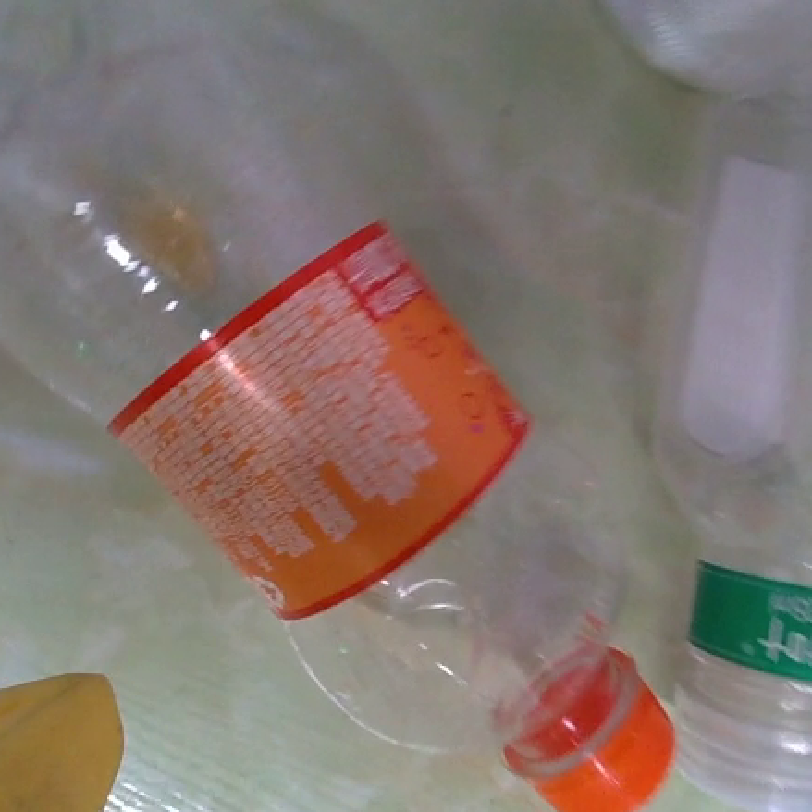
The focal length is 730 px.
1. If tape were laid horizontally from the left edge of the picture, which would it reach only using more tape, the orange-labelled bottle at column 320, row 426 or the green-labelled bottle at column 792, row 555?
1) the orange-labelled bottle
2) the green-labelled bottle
2
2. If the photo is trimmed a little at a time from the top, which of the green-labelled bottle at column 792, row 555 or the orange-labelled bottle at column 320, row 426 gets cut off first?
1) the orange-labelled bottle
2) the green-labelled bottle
1
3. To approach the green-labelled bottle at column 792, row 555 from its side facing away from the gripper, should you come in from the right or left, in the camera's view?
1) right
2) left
1
